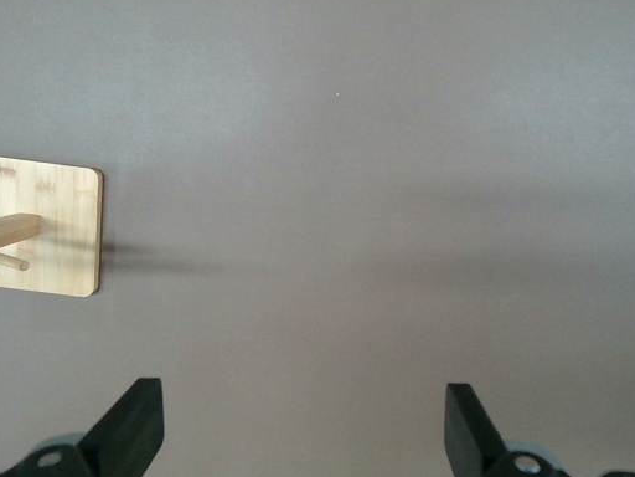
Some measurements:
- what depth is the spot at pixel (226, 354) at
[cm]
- The spot at pixel (226, 354) sits about 63.0 centimeters away.
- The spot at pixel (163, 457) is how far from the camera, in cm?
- Looks like 66.0 centimeters.
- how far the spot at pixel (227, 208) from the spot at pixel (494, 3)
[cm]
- Best guess: 39.6 centimeters.
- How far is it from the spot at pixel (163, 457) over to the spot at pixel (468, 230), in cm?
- 50.5 centimeters or so.
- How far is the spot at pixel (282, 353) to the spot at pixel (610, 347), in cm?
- My estimate is 43.3 centimeters.
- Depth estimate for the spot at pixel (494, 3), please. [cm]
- I'd say 54.1 centimeters.
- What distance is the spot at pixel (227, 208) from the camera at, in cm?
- Roughly 59.3 centimeters from the viewpoint.
